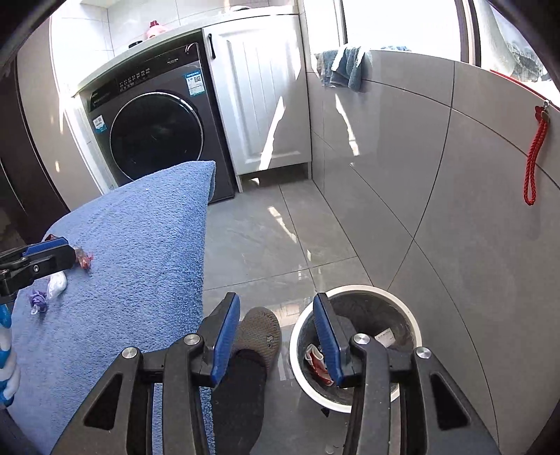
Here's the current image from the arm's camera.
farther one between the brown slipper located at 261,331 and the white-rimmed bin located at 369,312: brown slipper
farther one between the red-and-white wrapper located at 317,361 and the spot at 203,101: spot at 203,101
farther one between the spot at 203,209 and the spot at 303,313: spot at 303,313
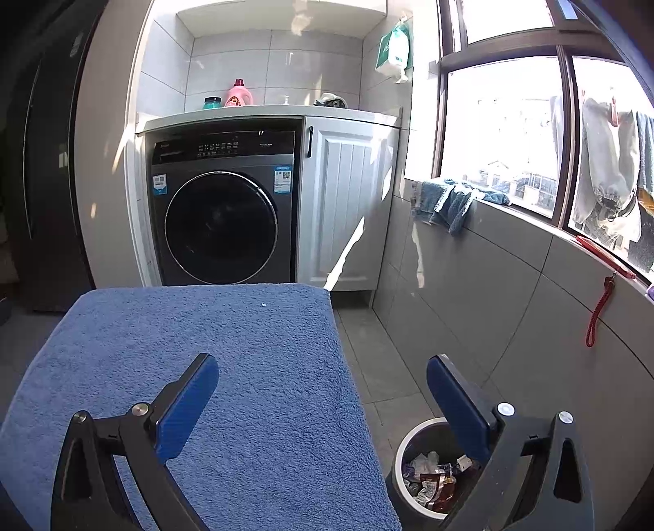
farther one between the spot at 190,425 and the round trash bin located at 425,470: round trash bin located at 425,470
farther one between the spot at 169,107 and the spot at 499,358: spot at 169,107
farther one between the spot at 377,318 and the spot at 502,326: spot at 377,318
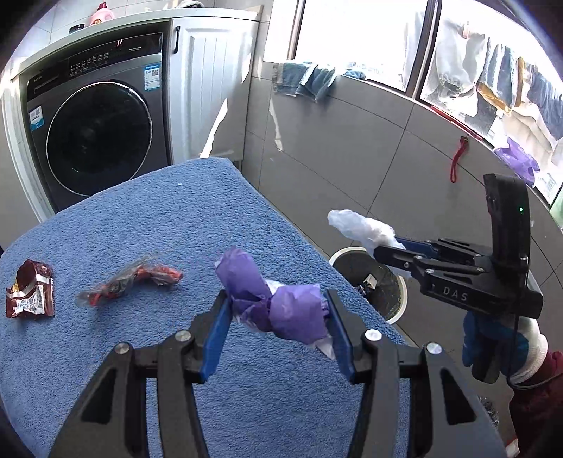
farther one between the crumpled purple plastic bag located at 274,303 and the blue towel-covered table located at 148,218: blue towel-covered table
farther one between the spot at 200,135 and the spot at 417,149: spot at 200,135
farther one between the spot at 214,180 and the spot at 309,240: spot at 309,240
